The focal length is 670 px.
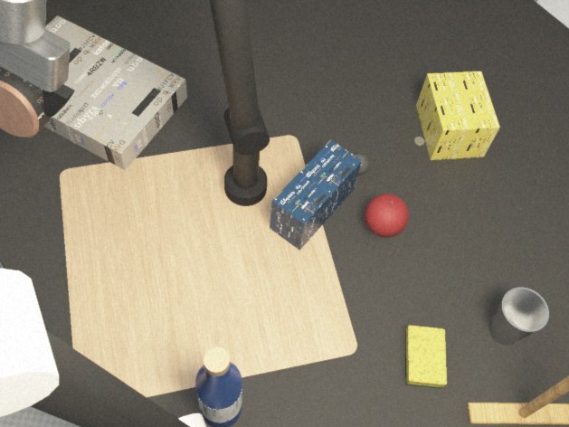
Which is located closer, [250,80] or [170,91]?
[250,80]

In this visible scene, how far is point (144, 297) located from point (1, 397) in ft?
2.266

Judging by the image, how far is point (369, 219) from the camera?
3.620 feet

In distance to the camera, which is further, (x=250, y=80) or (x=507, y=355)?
(x=507, y=355)

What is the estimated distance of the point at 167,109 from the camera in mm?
1209

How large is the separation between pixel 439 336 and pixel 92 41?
812 mm

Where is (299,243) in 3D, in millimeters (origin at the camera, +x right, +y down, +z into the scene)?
(25, 49, 1095)

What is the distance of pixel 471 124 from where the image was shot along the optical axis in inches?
45.51

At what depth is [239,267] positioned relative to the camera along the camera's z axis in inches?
43.03

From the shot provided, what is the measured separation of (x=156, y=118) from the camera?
1187 mm

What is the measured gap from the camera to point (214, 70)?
1.301 metres

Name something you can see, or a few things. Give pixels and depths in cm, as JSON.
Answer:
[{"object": "sponge", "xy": [425, 356], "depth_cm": 101.3}, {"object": "box", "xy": [457, 115], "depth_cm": 116.4}, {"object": "can", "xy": [13, 103], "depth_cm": 80.0}]

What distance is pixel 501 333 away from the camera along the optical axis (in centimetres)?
102.2

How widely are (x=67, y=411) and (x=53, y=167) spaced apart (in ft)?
2.558

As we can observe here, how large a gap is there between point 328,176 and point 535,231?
1.260ft

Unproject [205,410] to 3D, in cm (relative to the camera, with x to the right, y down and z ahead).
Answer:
(-10.5, 26.2, 89.3)

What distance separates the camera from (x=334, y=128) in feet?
4.095
